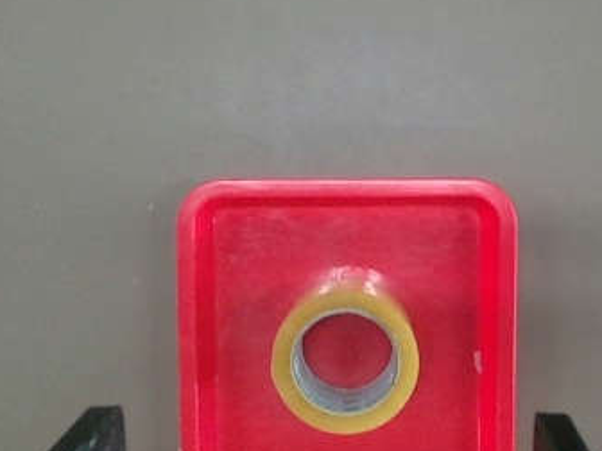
Input: I'm aiming for the tray seen at [217, 281]: left or right from here?
Output: left
Input: Tell me how much farther the gripper must advance to line up with the tape seen at [346, 367].
Output: about 398 mm
Input: From the tips of the fingers, how far forward along the approach axis is the tray seen at [217, 281]?
Output: about 402 mm
